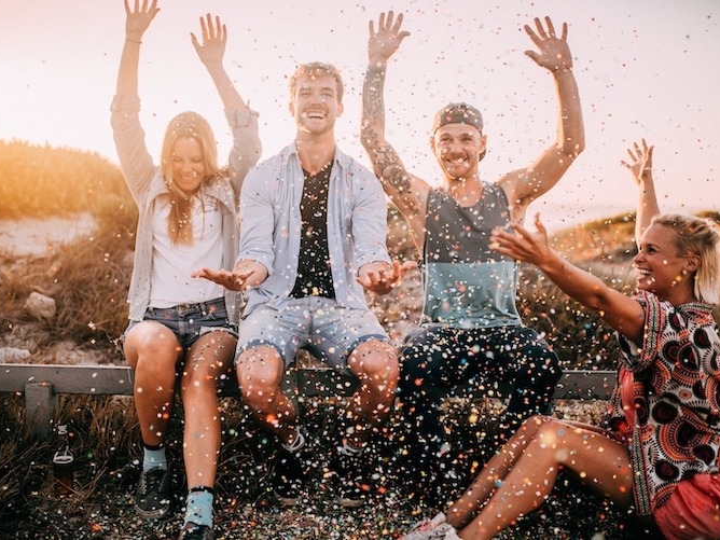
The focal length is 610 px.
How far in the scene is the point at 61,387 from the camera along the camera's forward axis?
11.2ft

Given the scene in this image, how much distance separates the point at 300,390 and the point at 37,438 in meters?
1.49

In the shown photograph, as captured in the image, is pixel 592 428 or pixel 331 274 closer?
pixel 592 428

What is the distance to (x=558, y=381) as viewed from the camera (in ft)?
10.7

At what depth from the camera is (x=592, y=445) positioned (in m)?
2.43

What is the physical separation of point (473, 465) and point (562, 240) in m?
4.48

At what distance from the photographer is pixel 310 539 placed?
2.84m

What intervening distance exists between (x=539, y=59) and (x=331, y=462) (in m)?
2.52

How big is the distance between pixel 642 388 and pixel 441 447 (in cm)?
99

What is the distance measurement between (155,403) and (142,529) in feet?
1.93

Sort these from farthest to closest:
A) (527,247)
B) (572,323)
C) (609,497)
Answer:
1. (572,323)
2. (609,497)
3. (527,247)

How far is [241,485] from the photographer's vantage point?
326 centimetres

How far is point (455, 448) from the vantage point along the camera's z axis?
11.5 feet

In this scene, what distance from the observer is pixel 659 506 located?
2.29 m

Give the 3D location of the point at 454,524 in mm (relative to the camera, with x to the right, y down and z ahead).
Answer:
(386, 1041, 2491)

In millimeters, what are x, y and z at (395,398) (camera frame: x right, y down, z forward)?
(174, 637, 3020)

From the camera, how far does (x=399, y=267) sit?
2766 millimetres

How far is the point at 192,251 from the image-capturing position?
131 inches

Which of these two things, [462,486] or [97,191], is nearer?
[462,486]

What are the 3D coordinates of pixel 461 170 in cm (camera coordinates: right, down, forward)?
(58, -57, 348)

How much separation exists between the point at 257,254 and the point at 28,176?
237 inches

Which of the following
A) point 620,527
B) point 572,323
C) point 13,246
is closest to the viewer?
point 620,527
